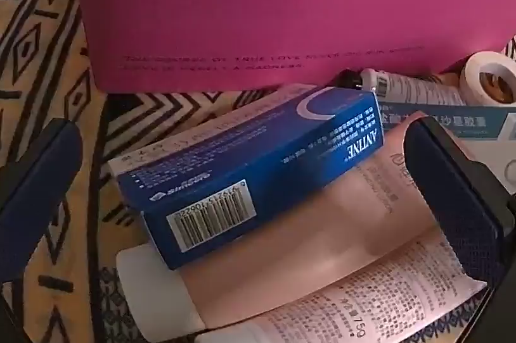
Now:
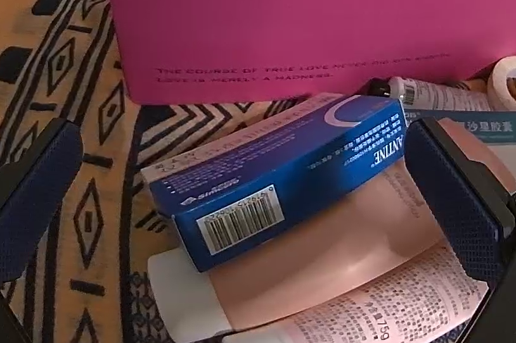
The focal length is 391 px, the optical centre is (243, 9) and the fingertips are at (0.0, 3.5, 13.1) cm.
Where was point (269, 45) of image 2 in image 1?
[239, 34]
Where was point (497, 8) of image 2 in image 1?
[472, 2]
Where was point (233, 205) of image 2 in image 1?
[205, 200]
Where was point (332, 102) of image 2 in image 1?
[304, 94]
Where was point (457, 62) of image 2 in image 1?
[431, 56]
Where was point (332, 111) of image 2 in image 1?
[304, 103]
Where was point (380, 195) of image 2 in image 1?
[353, 189]
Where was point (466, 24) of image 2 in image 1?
[440, 17]
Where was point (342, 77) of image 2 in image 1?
[314, 68]
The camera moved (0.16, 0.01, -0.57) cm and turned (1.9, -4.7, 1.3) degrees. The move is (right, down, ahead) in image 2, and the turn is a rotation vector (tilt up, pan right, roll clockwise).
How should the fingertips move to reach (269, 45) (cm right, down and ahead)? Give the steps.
Same point in image 1: (239, 34)
Lens distortion: small
With the camera's turn undone = (239, 34) rotated by (-1.9, 4.7, -1.3) degrees = (272, 47)
Shift in x = 272 - 269 = 3 px, too small to triangulate
Depth: about 19.1 cm
Right of the camera = (x - centre x) * depth / focal length = (269 - 243) * 19.1 / 391 = 1.3 cm
Down from the camera = (y - centre y) * depth / focal length = (45 - 9) * 19.1 / 391 = 1.8 cm
Offset = (right, down, depth) - fingertips = (1.3, 1.8, 19.1) - (0.0, 3.5, 13.1) = (1.3, -1.7, 6.0) cm
Would closing now pinch that exact spot? no
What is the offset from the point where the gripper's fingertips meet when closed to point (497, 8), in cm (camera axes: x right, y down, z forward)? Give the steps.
Same point in image 1: (472, 2)
Lens distortion: too large to triangulate
Depth: about 19.8 cm
Right of the camera: about 15.2 cm
Down from the camera: about 0.0 cm
Offset = (right, down, depth) - fingertips = (15.2, 0.0, 19.8) - (0.0, 3.5, 13.1) = (15.2, -3.5, 6.7) cm
Would closing now pinch that exact spot? no
